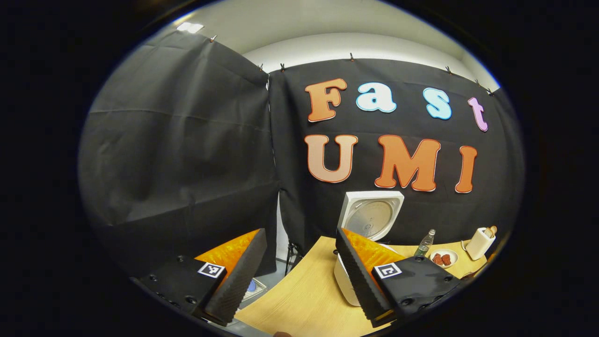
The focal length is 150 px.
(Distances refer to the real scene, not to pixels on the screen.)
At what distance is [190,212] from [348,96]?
1.036 meters

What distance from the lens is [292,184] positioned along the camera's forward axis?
1045 millimetres

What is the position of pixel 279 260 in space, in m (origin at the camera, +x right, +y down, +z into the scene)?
(-0.201, 1.040, 1.253)

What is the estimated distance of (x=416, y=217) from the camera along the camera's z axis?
60.2 centimetres

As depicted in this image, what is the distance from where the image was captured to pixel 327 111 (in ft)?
2.651

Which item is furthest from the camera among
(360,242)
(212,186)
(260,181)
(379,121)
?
(260,181)

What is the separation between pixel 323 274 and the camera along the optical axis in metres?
0.485

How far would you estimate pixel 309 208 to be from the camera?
1.050m

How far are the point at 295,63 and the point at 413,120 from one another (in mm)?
944

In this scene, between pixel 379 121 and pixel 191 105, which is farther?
pixel 379 121

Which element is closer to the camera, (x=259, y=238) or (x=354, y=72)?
(x=259, y=238)

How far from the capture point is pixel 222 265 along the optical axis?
72mm

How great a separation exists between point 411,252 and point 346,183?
2.064 feet

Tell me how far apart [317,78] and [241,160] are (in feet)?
2.517

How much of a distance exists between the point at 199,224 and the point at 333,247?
0.707m

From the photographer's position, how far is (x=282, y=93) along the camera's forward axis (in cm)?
94.9

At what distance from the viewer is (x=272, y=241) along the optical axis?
3.512 feet

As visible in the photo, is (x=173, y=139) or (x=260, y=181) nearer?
(x=173, y=139)

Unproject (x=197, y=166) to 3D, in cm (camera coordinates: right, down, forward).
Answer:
(-42.7, -2.0, 52.6)

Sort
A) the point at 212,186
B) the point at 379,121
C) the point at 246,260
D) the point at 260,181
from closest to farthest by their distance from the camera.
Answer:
1. the point at 246,260
2. the point at 212,186
3. the point at 379,121
4. the point at 260,181

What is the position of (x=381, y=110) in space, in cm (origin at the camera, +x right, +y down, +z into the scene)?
(44.4, -36.9, 66.7)

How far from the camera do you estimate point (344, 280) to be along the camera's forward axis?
13.76 inches

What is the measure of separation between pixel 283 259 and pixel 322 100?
1544 millimetres
